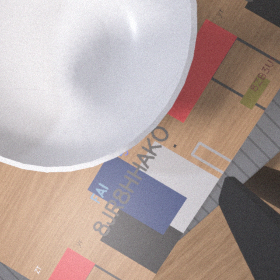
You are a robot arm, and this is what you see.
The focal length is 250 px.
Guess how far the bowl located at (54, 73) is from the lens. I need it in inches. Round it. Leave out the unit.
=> 7
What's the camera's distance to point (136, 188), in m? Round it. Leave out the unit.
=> 0.19
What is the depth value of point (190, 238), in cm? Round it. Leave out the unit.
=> 88
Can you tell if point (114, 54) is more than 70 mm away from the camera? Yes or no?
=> yes
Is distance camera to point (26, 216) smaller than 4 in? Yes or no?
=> no
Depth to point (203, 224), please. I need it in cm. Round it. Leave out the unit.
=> 88
